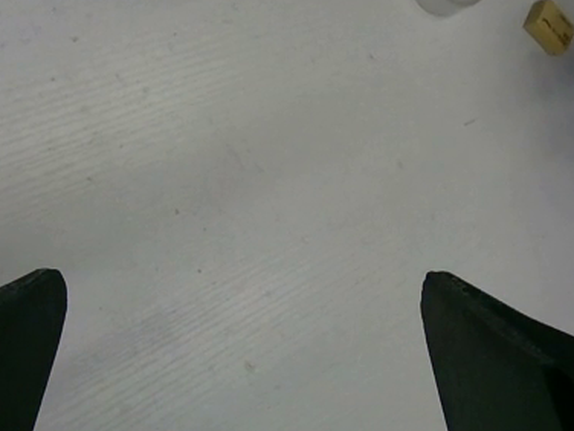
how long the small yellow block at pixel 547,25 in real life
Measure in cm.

About 3.8cm.

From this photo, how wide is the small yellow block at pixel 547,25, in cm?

About 2.6cm.

